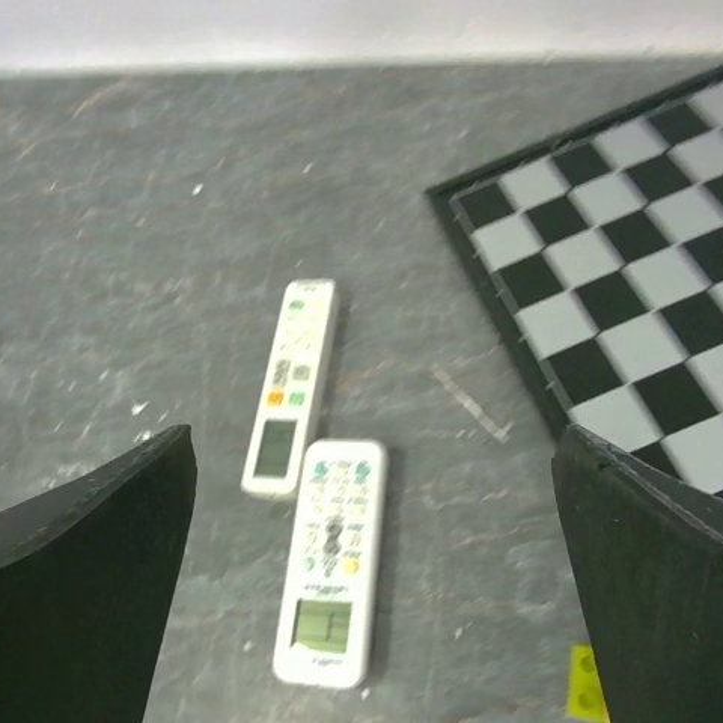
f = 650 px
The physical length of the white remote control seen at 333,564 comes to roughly 13.0 cm.
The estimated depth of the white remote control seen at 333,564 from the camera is 35.1 cm.
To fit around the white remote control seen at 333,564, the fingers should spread 4.9 cm.
